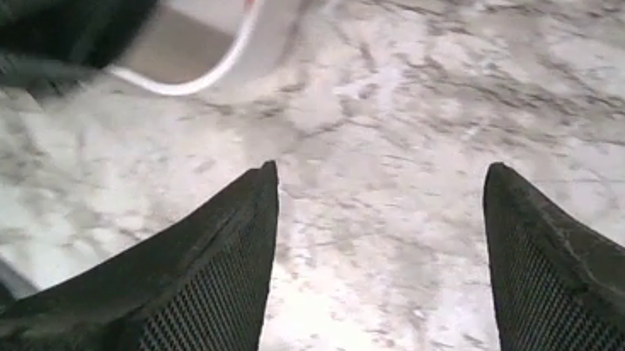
Tell me whether the white basket near [203, 41] sits left of the fingers.
Options: Yes | No
Yes
